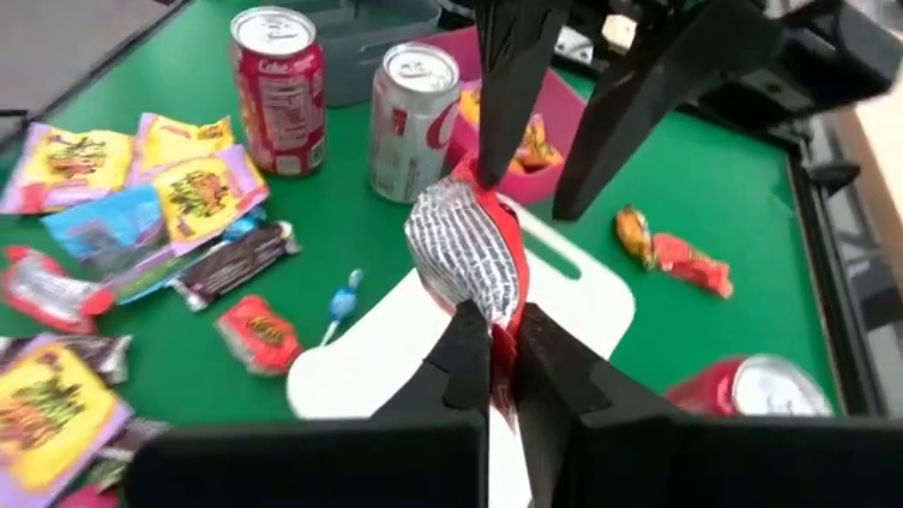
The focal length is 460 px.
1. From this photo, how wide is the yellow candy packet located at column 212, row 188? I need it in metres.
0.078 m
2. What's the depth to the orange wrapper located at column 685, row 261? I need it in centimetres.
42.3 cm
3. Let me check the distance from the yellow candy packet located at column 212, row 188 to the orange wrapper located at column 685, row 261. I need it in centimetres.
41.5 cm
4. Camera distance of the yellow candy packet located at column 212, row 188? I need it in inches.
14.3 in
